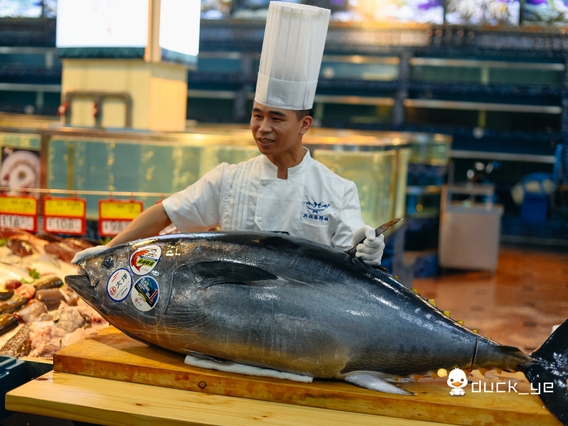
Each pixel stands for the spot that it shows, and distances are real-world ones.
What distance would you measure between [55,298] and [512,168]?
9791 mm

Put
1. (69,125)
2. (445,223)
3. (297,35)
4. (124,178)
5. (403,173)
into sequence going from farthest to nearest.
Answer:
(445,223) → (403,173) → (69,125) → (124,178) → (297,35)

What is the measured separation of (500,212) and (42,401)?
21.6 ft

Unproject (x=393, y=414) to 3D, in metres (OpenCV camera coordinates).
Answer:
(0.28, 0.51, 1.42)

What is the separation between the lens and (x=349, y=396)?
143 centimetres

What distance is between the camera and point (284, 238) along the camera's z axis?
5.31 feet

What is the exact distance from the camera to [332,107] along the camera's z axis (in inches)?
437

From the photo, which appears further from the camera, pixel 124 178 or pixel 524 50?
pixel 524 50

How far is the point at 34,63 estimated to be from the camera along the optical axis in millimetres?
11514

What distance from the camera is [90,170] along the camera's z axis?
3680 mm

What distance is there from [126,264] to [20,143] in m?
2.53

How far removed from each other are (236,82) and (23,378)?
31.6 feet

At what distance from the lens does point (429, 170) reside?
24.2 ft

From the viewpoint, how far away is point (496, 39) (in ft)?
34.3

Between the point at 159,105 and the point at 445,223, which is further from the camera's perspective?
the point at 445,223

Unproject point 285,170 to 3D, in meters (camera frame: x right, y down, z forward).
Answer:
(0.00, -0.15, 1.97)

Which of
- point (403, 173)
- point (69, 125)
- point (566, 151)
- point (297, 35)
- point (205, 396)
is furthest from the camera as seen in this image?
point (566, 151)

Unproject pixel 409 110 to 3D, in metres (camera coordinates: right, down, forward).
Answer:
(2.40, -1.96, 10.83)

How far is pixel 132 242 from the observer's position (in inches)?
65.4

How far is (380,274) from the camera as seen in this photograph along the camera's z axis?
1557mm

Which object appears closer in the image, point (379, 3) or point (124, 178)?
point (124, 178)

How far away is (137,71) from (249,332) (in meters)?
3.26

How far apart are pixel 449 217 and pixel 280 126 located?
19.2ft
